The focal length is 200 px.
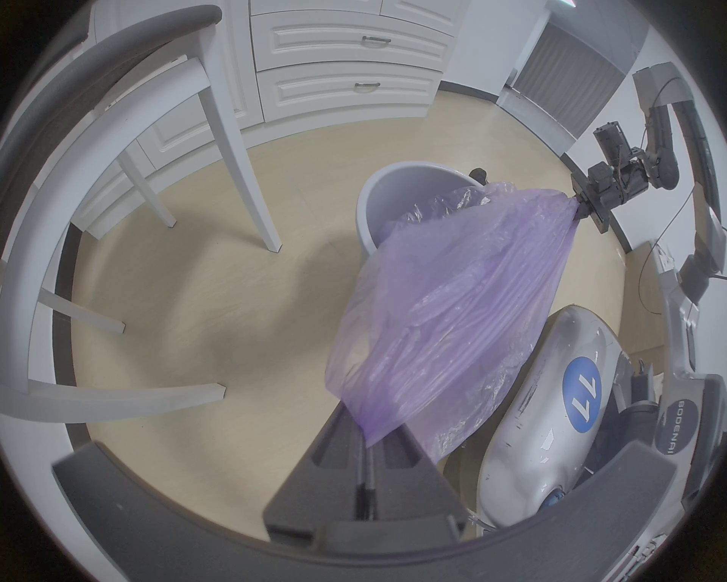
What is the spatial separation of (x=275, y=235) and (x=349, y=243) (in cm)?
17.0

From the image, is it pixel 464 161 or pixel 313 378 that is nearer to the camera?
pixel 313 378

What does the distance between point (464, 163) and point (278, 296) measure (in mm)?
850

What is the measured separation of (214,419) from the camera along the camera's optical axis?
28.9 centimetres

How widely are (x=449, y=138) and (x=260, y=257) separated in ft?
3.183

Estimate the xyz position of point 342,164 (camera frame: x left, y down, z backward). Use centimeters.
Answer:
(6.7, -40.8, -56.1)

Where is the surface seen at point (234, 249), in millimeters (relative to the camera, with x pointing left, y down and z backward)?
(311, -104, -418)

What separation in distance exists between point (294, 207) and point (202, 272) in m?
0.285

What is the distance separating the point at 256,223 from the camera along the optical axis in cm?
33.2

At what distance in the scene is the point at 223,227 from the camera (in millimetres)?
435

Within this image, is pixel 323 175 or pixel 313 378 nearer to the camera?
pixel 313 378

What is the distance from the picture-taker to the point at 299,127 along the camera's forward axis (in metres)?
0.587

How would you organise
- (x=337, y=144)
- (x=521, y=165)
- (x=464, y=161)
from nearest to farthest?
(x=337, y=144) < (x=464, y=161) < (x=521, y=165)

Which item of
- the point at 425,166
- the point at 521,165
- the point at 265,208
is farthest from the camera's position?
the point at 521,165

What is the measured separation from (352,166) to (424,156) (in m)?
0.299

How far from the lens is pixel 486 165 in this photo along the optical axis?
0.701 metres

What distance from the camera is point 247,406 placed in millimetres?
311

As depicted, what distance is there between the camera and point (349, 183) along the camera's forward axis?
1.742ft

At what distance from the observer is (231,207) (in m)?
0.459

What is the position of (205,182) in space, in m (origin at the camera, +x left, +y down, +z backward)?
(0.517, -0.359, -0.482)

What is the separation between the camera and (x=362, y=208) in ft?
0.643

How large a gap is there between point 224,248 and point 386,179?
415 millimetres

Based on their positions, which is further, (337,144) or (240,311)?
(337,144)
